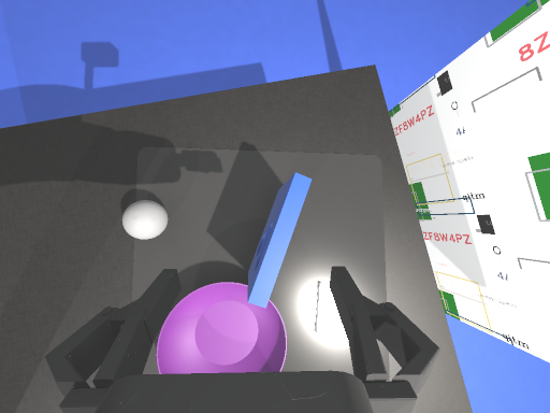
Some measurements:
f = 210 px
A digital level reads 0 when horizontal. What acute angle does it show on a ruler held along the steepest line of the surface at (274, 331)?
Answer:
around 44 degrees
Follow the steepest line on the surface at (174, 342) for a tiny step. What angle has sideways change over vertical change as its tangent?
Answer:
around 47 degrees
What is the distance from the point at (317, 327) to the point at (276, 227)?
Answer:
around 22.5 cm
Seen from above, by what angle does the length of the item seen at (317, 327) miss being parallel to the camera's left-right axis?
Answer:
around 85 degrees
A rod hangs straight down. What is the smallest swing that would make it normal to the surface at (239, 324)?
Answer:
around 0 degrees
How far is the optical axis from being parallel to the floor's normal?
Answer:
around 8 degrees
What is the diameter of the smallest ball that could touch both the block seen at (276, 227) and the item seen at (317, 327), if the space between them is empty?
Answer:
around 9.7 cm
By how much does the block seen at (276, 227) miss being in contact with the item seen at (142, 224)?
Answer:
around 14.0 cm
